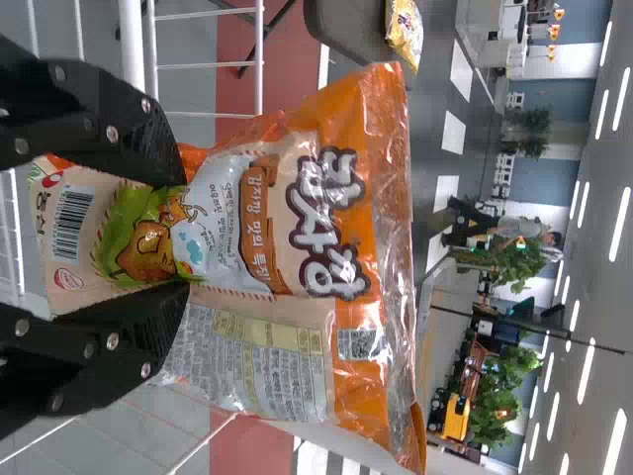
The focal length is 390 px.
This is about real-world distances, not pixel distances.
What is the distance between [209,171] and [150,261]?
0.155 feet

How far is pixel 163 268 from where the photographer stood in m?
0.163

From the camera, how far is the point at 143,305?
13.7cm

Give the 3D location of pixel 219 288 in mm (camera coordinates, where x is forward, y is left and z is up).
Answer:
(157, 41, -21)

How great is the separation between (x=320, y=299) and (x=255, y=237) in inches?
1.30

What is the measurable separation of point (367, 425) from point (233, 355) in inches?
2.32

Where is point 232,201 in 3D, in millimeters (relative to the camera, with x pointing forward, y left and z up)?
(147, 33, 13)

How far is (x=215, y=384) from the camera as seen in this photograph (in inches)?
6.36

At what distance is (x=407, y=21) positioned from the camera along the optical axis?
3.366 ft

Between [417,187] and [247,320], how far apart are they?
446.0 cm

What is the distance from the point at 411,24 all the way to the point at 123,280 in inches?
43.59

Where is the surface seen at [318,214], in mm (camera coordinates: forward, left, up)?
(138, 1, 7)

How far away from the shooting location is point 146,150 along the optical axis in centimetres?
14.1

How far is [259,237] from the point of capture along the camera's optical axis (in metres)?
0.144

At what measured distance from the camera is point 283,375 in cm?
14.9

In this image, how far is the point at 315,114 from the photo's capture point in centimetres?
14.4

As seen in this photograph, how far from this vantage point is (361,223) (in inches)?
5.51
